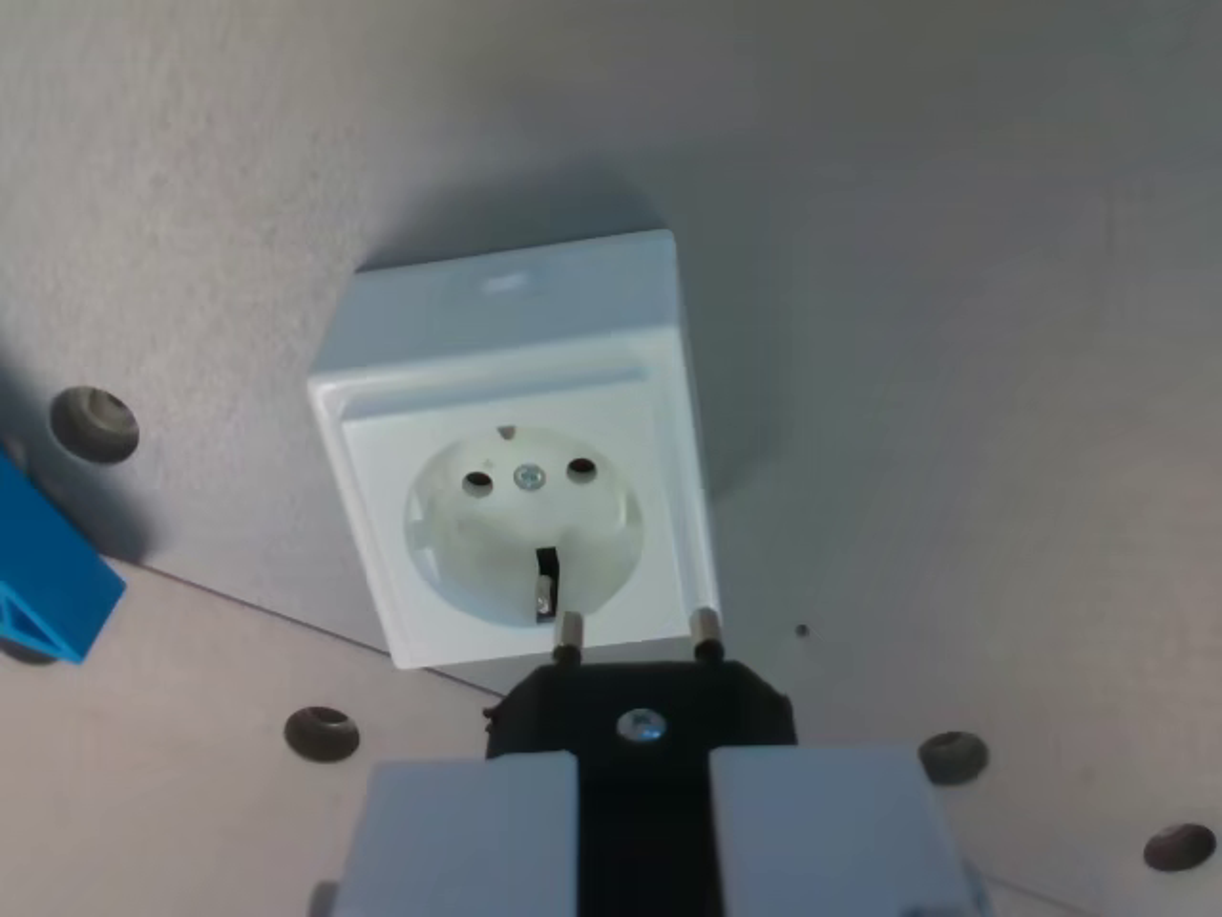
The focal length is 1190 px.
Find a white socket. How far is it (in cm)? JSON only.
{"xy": [503, 396], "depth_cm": 18.6}
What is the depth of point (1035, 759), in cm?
28.1
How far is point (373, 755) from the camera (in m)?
0.280
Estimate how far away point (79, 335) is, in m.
0.231
